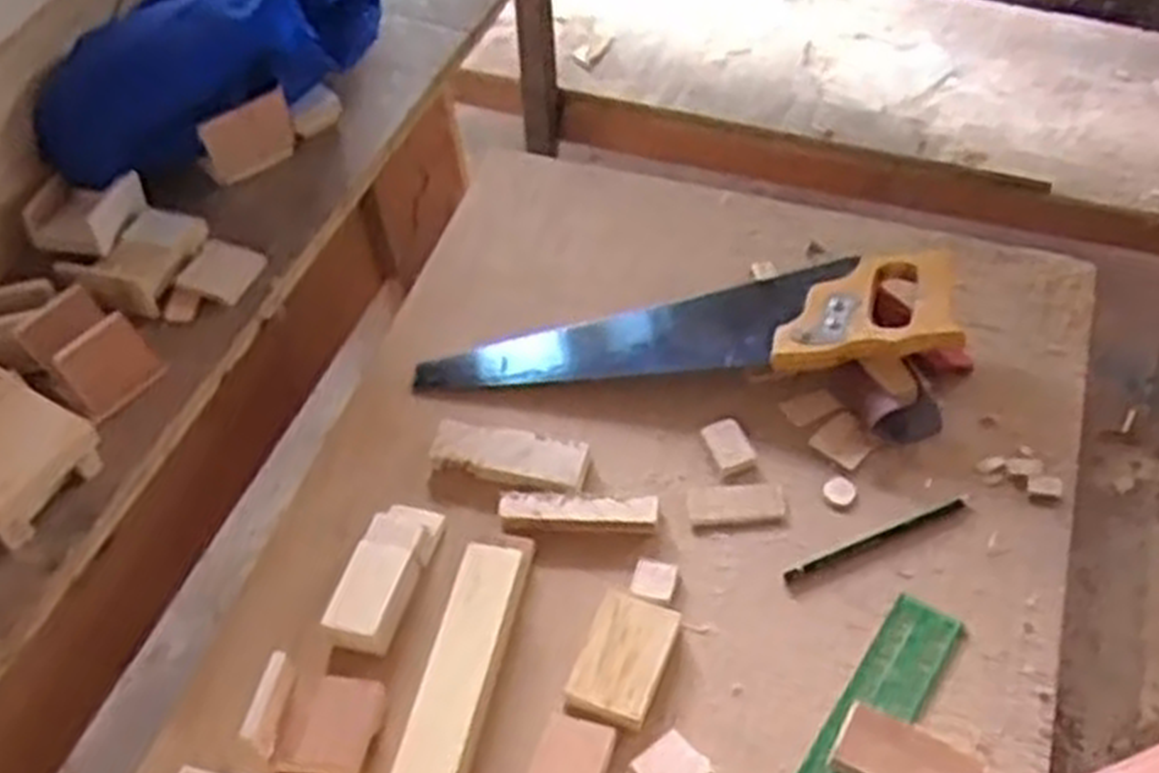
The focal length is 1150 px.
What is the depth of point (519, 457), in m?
0.81
